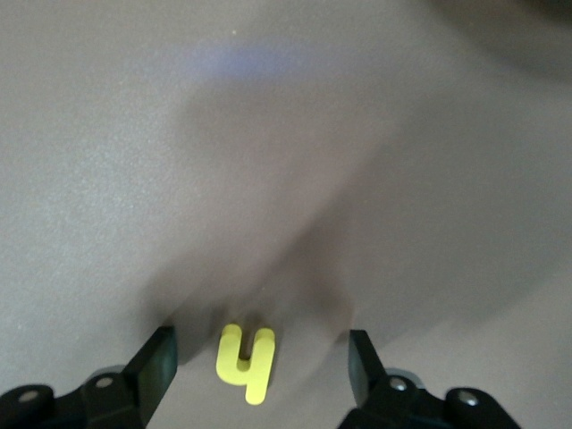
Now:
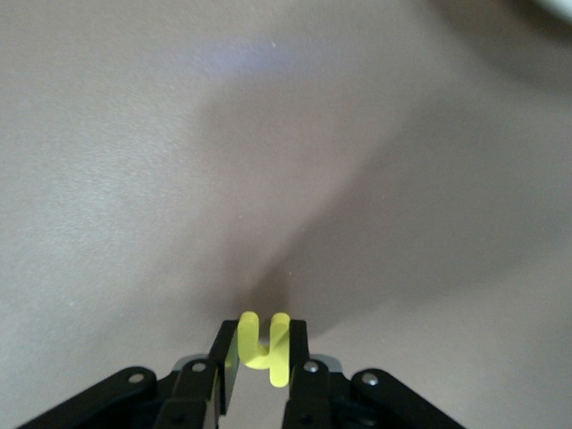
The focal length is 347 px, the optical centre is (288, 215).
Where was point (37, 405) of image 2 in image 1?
out of view
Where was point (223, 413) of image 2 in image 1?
on the gripper
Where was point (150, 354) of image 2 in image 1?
hidden
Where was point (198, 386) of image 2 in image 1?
on the gripper
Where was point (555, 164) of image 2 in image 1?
out of view
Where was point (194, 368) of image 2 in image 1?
on the gripper
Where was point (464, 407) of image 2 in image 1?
out of view
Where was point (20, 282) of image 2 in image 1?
out of view
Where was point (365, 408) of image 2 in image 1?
on the gripper
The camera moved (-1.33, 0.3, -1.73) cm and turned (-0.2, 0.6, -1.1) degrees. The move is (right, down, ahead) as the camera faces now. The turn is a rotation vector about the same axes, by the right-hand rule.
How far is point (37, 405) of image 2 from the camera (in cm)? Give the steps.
In image 1: out of view, so can't triangulate
Depth ~ 17.0 cm
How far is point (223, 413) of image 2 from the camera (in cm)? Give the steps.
In image 1: it moves with the camera, so can't triangulate
Depth ~ 12.8 cm
